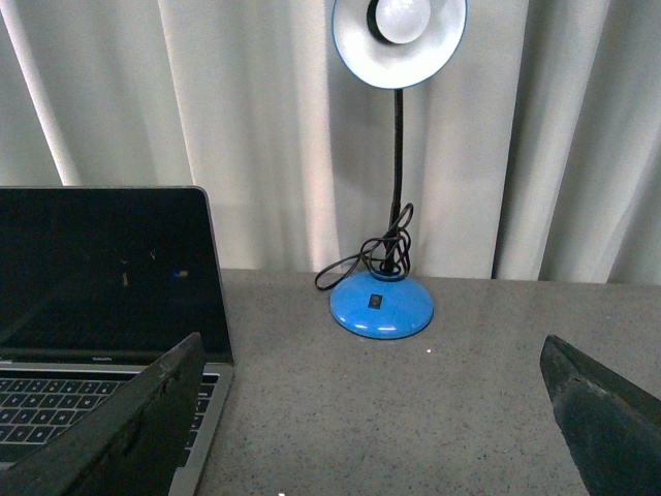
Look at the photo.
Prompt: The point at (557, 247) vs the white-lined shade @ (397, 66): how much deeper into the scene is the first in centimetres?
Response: 23.5

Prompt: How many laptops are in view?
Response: There is one laptop in view.

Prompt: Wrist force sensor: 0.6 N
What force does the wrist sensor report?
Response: The wrist sensor reports a force of 0.6 N.

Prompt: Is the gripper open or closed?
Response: It is open.

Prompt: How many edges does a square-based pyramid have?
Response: Eight edges

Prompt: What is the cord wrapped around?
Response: The cord is wrapped around the lamp's pole.

